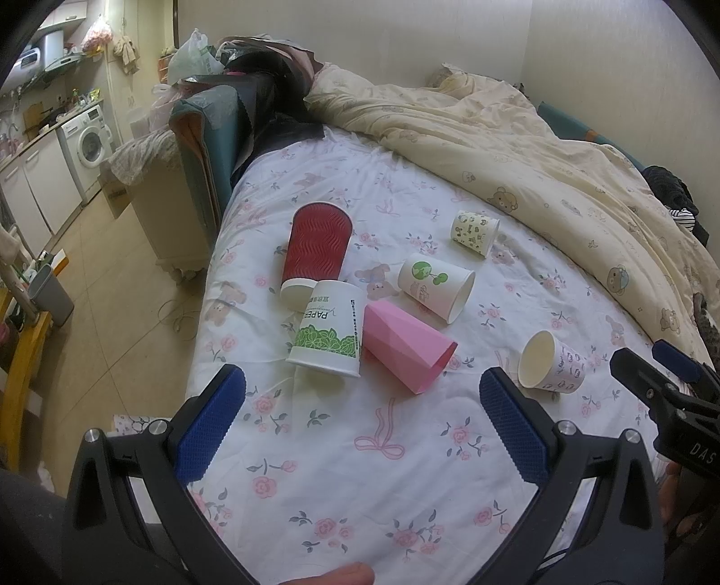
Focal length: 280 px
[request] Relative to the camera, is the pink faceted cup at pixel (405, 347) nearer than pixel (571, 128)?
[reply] yep
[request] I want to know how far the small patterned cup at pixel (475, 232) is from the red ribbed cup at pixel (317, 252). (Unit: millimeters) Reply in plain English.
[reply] roughly 253mm
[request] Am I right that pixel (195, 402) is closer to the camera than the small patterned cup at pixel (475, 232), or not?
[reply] yep
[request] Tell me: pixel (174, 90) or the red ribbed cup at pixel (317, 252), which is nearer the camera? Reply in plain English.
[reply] The red ribbed cup at pixel (317, 252) is closer.
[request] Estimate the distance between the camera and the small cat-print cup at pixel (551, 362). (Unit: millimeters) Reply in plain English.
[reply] The camera is 237mm from the small cat-print cup at pixel (551, 362).
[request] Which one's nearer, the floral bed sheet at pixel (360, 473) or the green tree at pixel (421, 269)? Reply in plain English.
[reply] The floral bed sheet sits closer.
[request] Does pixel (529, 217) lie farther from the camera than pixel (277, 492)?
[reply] yep
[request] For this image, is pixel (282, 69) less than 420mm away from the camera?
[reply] nope
